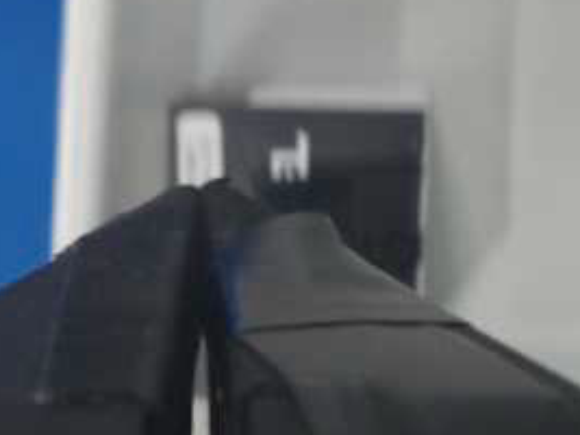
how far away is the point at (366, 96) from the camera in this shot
Somewhere near 0.312m.

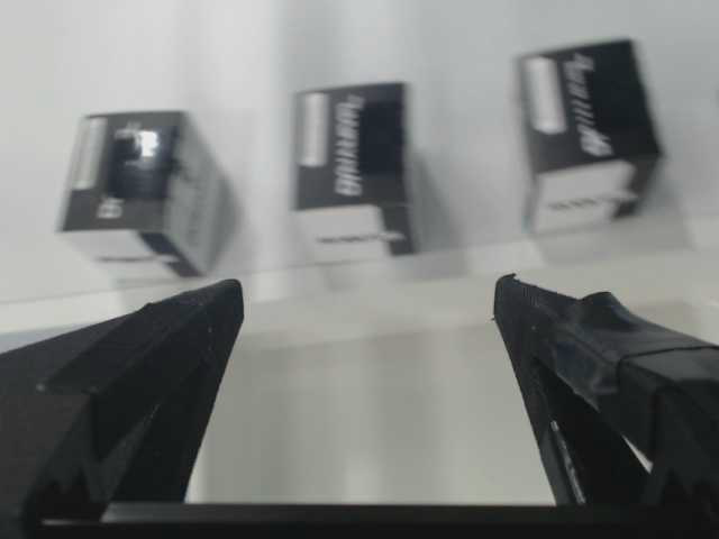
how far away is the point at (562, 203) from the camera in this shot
Somewhere near 0.306m.

